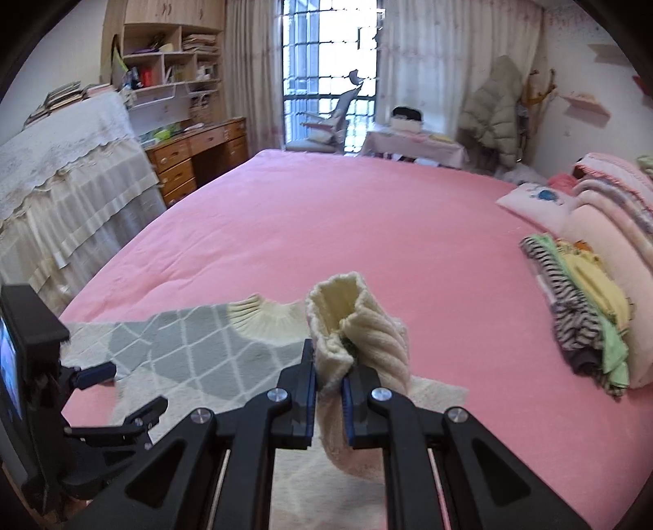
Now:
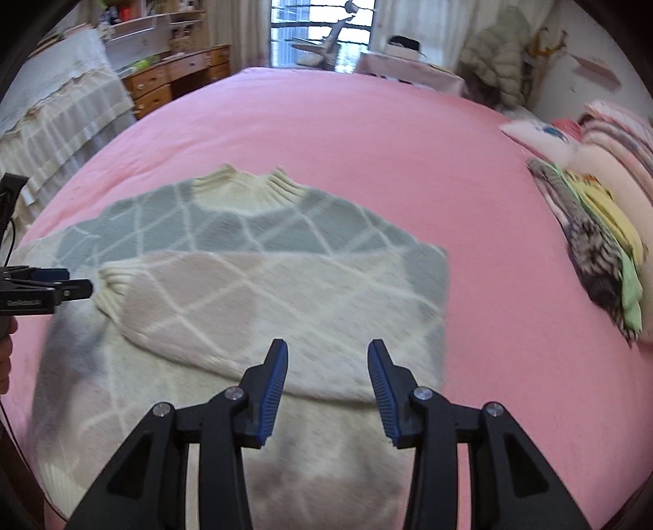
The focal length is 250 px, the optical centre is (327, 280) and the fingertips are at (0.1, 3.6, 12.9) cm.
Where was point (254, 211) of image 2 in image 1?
[280, 341]
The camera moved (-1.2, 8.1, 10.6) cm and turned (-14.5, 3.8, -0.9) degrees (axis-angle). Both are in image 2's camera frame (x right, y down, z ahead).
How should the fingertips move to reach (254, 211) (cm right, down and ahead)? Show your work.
Match in image 1: (280, 341)
Lens distortion: too large to triangulate
Depth by eye ≈ 28.8 cm
Right of the camera ≈ -8.9 cm
Down from the camera ≈ -8.4 cm
Offset = (right, down, depth) - fingertips = (-8.9, -8.4, 28.8) - (0.1, 3.6, 12.9) = (-9.0, -12.0, 15.9) cm
Between the fingers? no
